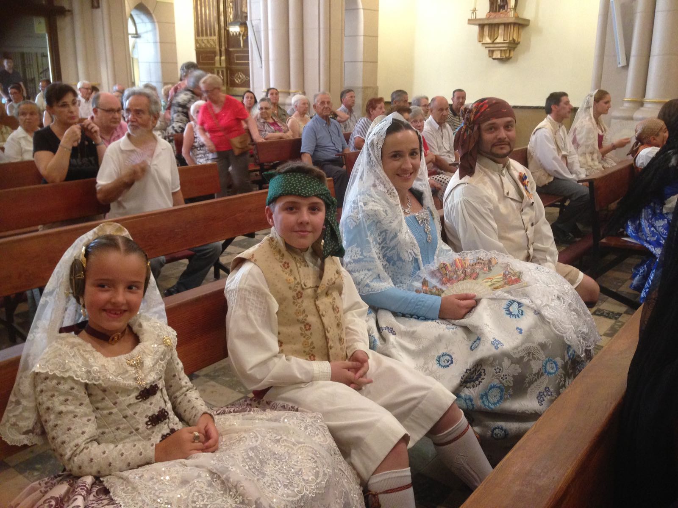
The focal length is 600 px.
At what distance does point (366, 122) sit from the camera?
7.27m

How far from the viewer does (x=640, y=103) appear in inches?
302

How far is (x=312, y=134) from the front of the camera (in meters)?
6.71

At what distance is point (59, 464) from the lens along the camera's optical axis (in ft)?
8.18

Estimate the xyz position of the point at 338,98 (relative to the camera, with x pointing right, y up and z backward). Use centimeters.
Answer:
(-1, 268, -1037)

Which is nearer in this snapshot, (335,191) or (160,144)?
(160,144)

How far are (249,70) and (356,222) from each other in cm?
1202

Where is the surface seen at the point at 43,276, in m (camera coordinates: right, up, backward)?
(-1.26, -0.09, -2.58)

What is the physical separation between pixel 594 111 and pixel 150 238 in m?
5.55

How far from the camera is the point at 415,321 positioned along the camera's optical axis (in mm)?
2432

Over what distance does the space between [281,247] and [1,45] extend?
14.9 metres

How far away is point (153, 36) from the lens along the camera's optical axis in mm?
13938

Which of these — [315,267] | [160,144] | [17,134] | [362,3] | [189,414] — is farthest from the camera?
[362,3]

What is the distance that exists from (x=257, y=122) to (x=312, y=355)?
6823 mm

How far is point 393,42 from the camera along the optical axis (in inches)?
474

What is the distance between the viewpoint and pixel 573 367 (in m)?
2.49

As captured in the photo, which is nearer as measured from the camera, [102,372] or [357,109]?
[102,372]

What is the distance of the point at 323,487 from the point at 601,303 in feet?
11.4

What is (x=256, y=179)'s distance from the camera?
289 inches

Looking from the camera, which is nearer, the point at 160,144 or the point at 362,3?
the point at 160,144

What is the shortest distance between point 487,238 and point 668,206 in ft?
5.84

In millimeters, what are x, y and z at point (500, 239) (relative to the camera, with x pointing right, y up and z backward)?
(824, 73, -3090)

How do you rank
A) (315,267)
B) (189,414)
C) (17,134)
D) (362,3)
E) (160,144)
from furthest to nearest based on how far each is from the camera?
1. (362,3)
2. (17,134)
3. (160,144)
4. (315,267)
5. (189,414)
